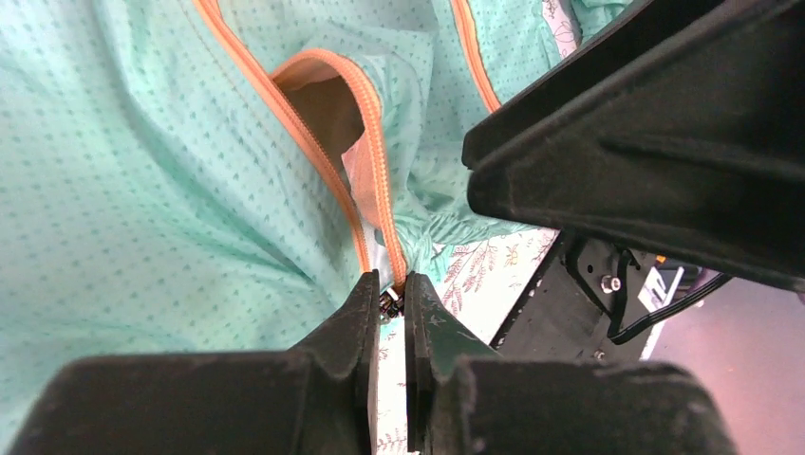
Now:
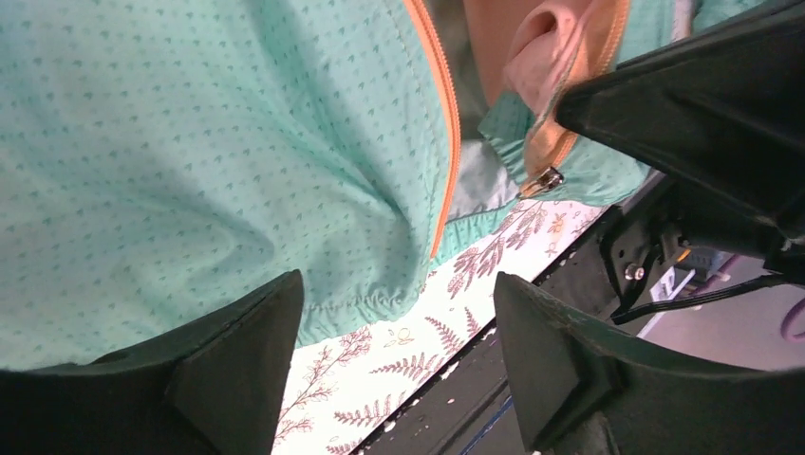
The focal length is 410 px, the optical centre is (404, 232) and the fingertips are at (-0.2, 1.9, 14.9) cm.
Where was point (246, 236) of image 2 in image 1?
[167, 340]
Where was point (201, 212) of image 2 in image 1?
[117, 327]
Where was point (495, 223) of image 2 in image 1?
[439, 271]
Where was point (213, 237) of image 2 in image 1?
[137, 349]
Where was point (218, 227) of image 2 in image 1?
[140, 338]
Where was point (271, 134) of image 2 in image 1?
[175, 238]
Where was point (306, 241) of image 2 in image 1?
[232, 331]
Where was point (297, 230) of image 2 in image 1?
[216, 322]
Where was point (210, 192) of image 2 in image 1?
[116, 306]
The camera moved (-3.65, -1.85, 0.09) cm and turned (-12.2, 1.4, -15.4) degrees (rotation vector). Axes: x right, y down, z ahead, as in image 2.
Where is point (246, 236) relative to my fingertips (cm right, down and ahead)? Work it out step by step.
Match in image 1: (167, 340)
Lens distortion: small
Corrected for the turn = (167, 340) rotated by (12.2, -1.4, 15.4) degrees = (149, 185)
Shift in x = 149 - 246 = -97 px
Pixels from centre = 149 - 404 = -255 px
Depth = (focal length * move right - pixels from centre * move ahead) / shift = (410 * (-3.65) - (-255) * 0.09) / (-97) = (-1496.5 - (-22.95)) / (-97) = -1473.55 / (-97) = 15.2 cm
Right of the camera = (x - centre x) * depth / focal length = (246 - 404) * 15.2 / 410 = -5.9 cm
Down from the camera = (y - centre y) * depth / focal length = (236 - 232) * 15.2 / 410 = 0.1 cm
From the fingertips = (right, down, depth) - fingertips = (-5.9, 0.1, 15.2) - (-0.2, 1.9, 14.9) = (-5.7, -1.8, 0.3) cm
Between the fingers? no
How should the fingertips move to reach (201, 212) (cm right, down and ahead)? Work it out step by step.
Match in image 1: (117, 327)
Lens distortion: small
Corrected for the turn = (117, 327) rotated by (12.2, -1.4, 15.4) degrees = (100, 159)
Shift in x = 100 - 201 = -101 px
Pixels from centre = 100 - 404 = -304 px
Depth = (focal length * move right - pixels from centre * move ahead) / shift = (410 * (-3.65) - (-304) * 0.09) / (-101) = (-1496.5 - (-27.36)) / (-101) = -1469.14 / (-101) = 14.5 cm
Right of the camera = (x - centre x) * depth / focal length = (201 - 404) * 14.5 / 410 = -7.2 cm
Down from the camera = (y - centre y) * depth / focal length = (212 - 232) * 14.5 / 410 = -0.7 cm
From the fingertips = (right, down, depth) - fingertips = (-7.2, -0.7, 14.5) - (-0.2, 1.9, 14.9) = (-7.0, -2.6, -0.4) cm
Between the fingers? no
